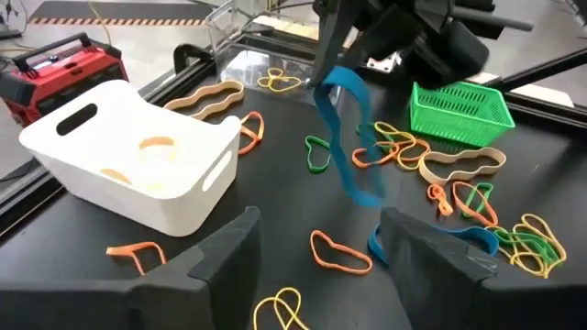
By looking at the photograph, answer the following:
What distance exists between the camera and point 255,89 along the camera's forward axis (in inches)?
21.40

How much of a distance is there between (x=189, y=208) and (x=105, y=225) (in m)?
0.114

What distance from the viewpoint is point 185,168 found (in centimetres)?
38.6

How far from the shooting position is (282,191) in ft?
1.266

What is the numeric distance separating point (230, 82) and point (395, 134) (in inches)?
11.75

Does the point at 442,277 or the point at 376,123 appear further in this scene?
the point at 376,123

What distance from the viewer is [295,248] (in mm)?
330

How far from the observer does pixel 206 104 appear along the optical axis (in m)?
0.496

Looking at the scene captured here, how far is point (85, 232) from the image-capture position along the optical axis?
31.9 centimetres

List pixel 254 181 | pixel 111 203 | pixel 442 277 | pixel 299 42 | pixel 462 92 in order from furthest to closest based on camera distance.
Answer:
pixel 299 42, pixel 462 92, pixel 254 181, pixel 111 203, pixel 442 277

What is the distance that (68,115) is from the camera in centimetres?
33.8

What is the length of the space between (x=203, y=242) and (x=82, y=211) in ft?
1.120

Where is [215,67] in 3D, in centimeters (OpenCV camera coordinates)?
(-15.4, -19.3, 56.8)

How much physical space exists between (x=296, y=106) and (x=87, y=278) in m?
0.377

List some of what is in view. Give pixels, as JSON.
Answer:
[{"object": "blue rubber band", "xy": [344, 137]}]

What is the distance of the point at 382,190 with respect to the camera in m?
0.402

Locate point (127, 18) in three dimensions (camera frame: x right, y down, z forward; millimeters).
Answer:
(-1516, -1338, 2636)

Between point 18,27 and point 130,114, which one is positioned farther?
point 18,27
